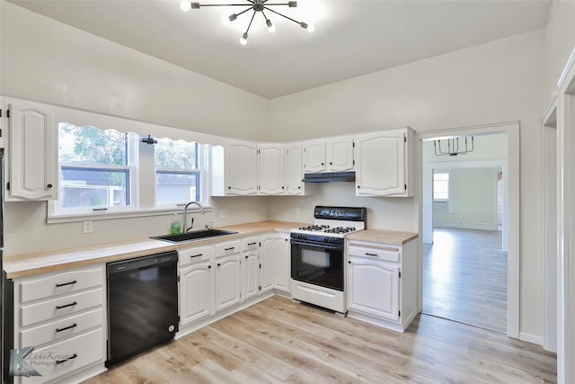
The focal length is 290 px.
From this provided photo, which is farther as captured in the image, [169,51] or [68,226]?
[169,51]

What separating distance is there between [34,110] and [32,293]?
53.0 inches

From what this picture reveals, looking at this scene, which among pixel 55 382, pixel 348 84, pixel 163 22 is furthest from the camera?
pixel 348 84

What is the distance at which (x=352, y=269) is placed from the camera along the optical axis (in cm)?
320

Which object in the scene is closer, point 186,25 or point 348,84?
point 186,25

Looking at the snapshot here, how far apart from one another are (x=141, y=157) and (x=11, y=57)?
4.15 feet

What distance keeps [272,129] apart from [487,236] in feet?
25.3

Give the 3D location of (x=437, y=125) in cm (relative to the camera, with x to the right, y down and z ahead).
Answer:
(168, -75, 323)

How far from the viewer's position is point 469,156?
773cm

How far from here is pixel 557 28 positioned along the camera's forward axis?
2092 millimetres

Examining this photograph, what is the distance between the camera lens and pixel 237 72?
367 centimetres

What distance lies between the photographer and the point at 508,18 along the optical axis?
8.23ft

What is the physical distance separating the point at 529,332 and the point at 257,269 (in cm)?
285

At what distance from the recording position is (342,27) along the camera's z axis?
2654 millimetres

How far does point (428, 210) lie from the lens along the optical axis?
23.2 ft

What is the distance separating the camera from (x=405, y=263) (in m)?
2.97

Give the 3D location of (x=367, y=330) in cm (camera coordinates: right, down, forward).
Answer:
(83, 143, 296)

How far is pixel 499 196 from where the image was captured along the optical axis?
9781 millimetres

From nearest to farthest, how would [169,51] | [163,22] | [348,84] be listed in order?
[163,22] < [169,51] < [348,84]

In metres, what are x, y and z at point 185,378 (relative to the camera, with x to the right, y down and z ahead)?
(-0.79, 1.44, 2.22)

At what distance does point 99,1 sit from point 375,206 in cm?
340

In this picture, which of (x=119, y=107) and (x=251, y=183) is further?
(x=251, y=183)

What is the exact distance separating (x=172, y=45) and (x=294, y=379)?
3.29 meters
